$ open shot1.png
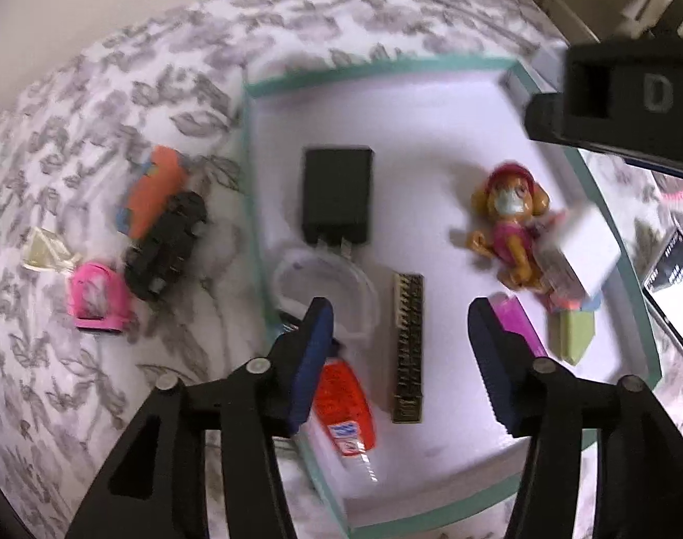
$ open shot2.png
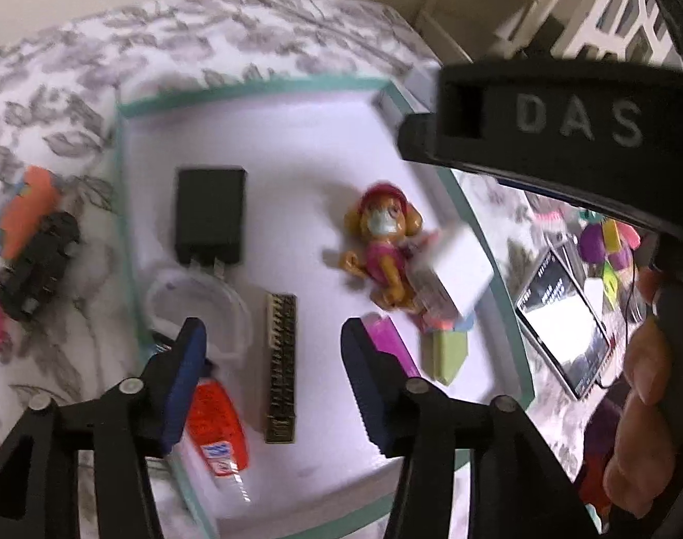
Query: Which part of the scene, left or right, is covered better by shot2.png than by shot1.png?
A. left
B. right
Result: B
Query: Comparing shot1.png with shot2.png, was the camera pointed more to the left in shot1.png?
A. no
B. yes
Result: B
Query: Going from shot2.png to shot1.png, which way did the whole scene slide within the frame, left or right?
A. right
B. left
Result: A
